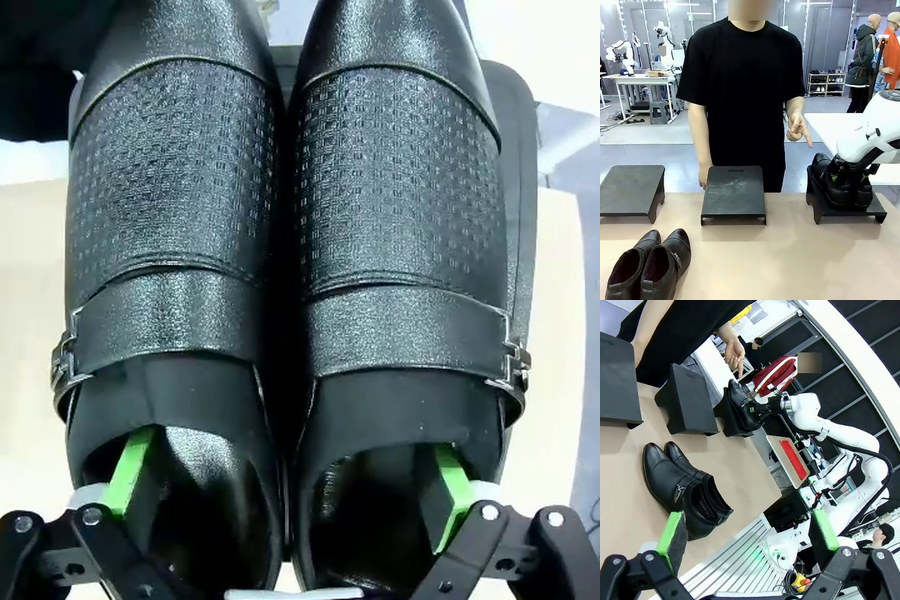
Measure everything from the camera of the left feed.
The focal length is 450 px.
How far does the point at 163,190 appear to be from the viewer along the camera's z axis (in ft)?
0.330

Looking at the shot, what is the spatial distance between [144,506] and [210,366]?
1.47 inches

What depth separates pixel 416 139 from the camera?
10.4 centimetres

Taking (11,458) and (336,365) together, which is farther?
(11,458)

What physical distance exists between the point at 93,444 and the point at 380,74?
0.380 ft

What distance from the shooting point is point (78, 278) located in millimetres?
104

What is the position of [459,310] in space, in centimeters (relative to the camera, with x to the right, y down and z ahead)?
(3.5, 0.2, 9.6)

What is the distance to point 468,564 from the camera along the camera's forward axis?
72mm

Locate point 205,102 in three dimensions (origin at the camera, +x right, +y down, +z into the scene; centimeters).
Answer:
(-2.3, -5.0, 10.5)

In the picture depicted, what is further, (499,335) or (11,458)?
(11,458)

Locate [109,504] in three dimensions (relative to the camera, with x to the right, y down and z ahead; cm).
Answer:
(-4.0, 4.4, 8.4)

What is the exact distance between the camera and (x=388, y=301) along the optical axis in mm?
96

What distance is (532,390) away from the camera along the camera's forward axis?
28.9 centimetres

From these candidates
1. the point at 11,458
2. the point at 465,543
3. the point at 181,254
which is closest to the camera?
the point at 465,543

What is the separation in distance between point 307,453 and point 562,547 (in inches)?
2.44

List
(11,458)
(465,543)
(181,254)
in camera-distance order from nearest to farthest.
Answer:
(465,543)
(181,254)
(11,458)

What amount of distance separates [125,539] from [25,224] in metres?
0.286

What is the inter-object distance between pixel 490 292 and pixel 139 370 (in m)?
0.082

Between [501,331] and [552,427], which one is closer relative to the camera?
[501,331]

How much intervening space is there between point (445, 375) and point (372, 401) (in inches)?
0.66

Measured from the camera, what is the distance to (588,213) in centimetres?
115.9

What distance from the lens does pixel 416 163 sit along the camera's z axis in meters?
0.103

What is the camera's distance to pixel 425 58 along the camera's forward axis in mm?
108
